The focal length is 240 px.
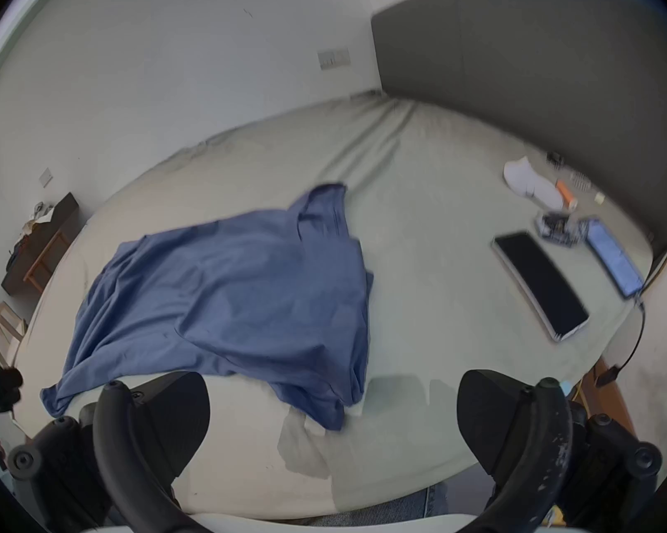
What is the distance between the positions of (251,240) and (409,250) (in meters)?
0.226

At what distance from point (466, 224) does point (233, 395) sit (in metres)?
0.358

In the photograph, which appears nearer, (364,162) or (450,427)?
(450,427)

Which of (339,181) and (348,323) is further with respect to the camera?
(339,181)

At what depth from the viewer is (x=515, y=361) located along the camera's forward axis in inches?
6.59

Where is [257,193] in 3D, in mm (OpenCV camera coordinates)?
(-162, -155, 468)

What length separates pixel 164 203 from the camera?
23.28 inches

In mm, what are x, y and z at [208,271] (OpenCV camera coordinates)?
(-177, 8, 304)

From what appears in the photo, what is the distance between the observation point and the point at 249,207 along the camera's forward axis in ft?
1.420

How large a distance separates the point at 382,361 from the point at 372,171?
363mm

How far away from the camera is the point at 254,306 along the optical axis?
0.245 metres

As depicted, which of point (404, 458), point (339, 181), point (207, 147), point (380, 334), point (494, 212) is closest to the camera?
point (404, 458)

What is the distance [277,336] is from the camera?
20.8 cm

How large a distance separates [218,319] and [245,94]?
1.314 meters

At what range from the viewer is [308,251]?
29.7cm

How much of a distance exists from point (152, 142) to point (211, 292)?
1417mm

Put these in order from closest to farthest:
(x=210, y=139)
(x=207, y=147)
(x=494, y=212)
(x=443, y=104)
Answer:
1. (x=494, y=212)
2. (x=443, y=104)
3. (x=207, y=147)
4. (x=210, y=139)

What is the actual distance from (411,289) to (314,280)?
108 mm

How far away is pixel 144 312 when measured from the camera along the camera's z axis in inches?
11.31

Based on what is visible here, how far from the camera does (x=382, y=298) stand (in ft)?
0.811

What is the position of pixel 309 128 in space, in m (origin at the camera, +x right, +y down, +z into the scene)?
(-0.090, -0.502, 0.757)

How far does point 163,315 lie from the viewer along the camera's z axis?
274 mm
